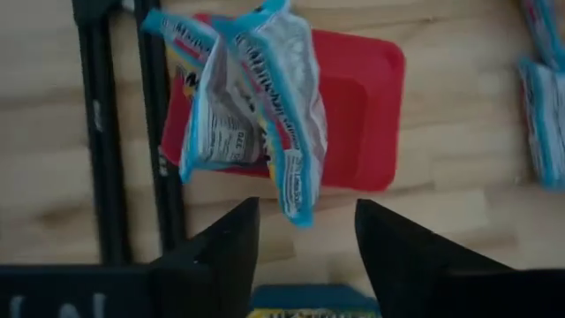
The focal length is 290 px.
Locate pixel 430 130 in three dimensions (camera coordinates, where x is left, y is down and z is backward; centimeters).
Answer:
(-15.1, -3.3, -29.5)

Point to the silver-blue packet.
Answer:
[244, 105]

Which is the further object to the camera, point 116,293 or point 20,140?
point 20,140

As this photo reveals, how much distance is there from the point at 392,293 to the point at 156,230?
243 mm

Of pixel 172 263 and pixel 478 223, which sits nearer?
pixel 172 263

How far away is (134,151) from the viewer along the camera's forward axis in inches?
10.73

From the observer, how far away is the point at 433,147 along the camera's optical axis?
0.962 ft

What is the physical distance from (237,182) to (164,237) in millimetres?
82

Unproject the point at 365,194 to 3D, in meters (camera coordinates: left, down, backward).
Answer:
(-0.081, 0.033, -0.286)

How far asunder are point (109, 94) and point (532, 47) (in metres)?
0.44

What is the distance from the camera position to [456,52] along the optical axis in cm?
30.5

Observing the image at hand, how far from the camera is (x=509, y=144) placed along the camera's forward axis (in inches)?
11.76

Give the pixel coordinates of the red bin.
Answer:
[362, 105]

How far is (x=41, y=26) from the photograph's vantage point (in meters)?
0.28

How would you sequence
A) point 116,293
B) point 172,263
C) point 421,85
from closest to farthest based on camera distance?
point 116,293, point 172,263, point 421,85

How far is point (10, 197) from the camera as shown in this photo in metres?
0.26

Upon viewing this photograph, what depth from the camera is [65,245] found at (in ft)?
0.86

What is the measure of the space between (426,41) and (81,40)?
0.35m

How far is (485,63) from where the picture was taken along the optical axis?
0.30 m
